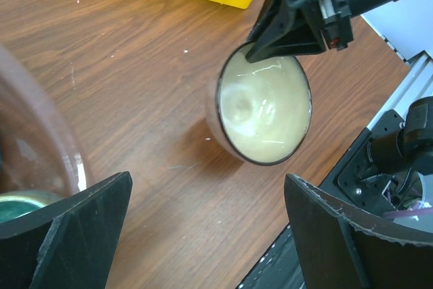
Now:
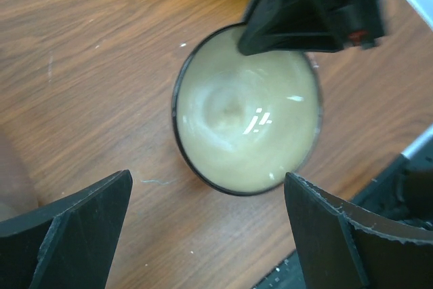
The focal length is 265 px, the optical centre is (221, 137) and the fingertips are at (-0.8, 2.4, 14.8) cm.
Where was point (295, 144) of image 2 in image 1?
[295, 124]
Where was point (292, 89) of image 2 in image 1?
[287, 83]
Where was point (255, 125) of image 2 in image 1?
[262, 114]
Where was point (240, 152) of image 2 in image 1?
[253, 136]
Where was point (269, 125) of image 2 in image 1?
[273, 112]
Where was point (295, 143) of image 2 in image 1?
[295, 123]
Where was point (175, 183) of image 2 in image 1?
[198, 166]
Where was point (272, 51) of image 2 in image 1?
[271, 58]
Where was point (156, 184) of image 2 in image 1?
[182, 169]
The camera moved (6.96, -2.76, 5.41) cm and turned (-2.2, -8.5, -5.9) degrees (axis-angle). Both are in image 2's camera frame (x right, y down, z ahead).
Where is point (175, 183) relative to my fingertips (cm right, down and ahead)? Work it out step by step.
In image 1: (198, 166)
Lens distortion: small
With the camera's turn undone = (198, 166) rotated by (2.2, 8.5, 5.9) degrees = (235, 155)
Disparity in x = 235 - 175 = 60 px
Pixels from centre = 235 - 221 = 14 px
Depth = (focal length * move right - pixels from centre * move ahead) / disparity = (265 * 6.96 - 14 * 5.41) / 60 = (1844.4 - 75.74) / 60 = 1768.66 / 60 = 29.5 cm
Right of the camera = (x - centre x) * depth / focal length = (175 - 221) * 29.5 / 265 = -5.1 cm
Down from the camera = (y - centre y) * depth / focal length = (183 - 137) * 29.5 / 265 = 5.1 cm
Offset = (right, down, depth) - fingertips = (-5.1, 5.1, 29.5) - (-0.8, 2.4, 14.8) = (-4.3, 2.7, 14.7) cm
Between the fingers? no
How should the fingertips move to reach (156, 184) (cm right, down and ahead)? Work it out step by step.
In image 1: (182, 169)
Lens distortion: small
With the camera's turn undone = (182, 169) rotated by (2.2, 8.5, 5.9) degrees = (219, 156)
Disparity in x = 219 - 156 = 63 px
Pixels from centre = 219 - 221 = -2 px
Depth = (focal length * move right - pixels from centre * move ahead) / disparity = (265 * 6.96 - (-2) * 5.41) / 63 = (1844.4 - (-10.82)) / 63 = 1855.22 / 63 = 29.4 cm
Right of the camera = (x - centre x) * depth / focal length = (156 - 221) * 29.4 / 265 = -7.2 cm
Down from the camera = (y - centre y) * depth / focal length = (184 - 137) * 29.4 / 265 = 5.2 cm
Offset = (right, down, depth) - fingertips = (-7.2, 5.2, 29.4) - (-0.8, 2.4, 14.8) = (-6.4, 2.8, 14.6) cm
Between the fingers? no
